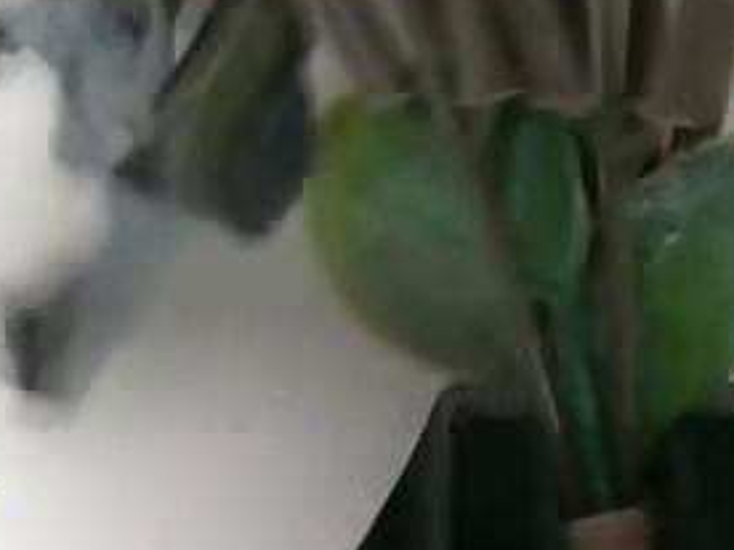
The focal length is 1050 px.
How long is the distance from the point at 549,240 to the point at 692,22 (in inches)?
0.78

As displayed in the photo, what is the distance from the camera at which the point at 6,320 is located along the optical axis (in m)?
0.109

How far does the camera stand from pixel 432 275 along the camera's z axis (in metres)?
0.086

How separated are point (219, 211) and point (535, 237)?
0.030 m

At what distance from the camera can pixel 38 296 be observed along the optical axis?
0.356 ft

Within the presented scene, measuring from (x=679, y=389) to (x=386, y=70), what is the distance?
3.5 centimetres

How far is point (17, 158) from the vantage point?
0.356ft

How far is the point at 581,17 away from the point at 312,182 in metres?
0.027

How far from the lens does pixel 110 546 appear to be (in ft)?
0.357

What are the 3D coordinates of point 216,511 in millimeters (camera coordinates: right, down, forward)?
(-15, 24, 107)

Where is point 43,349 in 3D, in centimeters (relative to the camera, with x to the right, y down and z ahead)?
(-3.2, 0.8, 10.9)

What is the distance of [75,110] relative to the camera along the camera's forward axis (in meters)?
0.102

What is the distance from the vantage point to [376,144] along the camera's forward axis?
8.6 cm

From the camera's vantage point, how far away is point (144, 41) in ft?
0.305

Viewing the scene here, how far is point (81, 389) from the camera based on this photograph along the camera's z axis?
0.355ft

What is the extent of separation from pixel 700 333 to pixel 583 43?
24mm

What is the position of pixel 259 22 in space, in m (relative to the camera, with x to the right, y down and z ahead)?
(-0.009, -0.021, 0.088)
